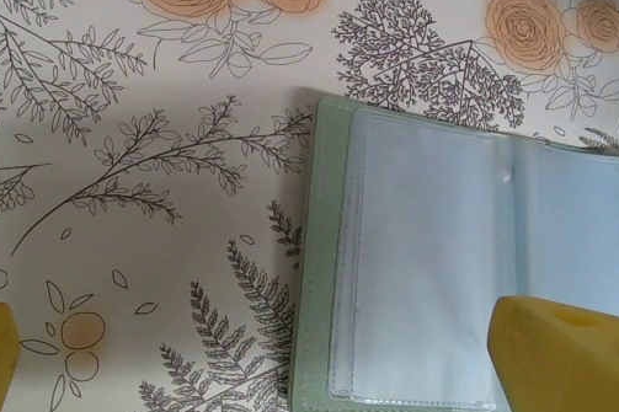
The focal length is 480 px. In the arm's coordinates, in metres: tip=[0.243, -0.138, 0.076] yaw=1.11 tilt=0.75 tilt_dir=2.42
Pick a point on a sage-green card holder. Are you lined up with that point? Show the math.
Sage-green card holder: at (438, 219)
Where the gripper would land, going straight down: (206, 303)
Offset right in the image ~ 0.083 m
Offset up in the image ~ 0.027 m
Image right, in the arm's axes = (cos(yaw), sin(yaw)) = (cos(1.11), sin(1.11)) = (0.445, 0.896)
Image up, in the arm's axes = (-sin(yaw), cos(yaw)) = (-0.896, 0.445)
Move = offset right * image right + offset up * image up = 0.083 * (0.445, 0.896) + 0.027 * (-0.896, 0.445) = (0.013, 0.086) m
Goal = tip + move = (0.243, -0.138) + (0.013, 0.086) = (0.256, -0.052) m
Distance to move = sqrt(0.013**2 + 0.086**2) = 0.087 m
Lined up (within 0.02 m)? 0.087 >= 0.02, so no
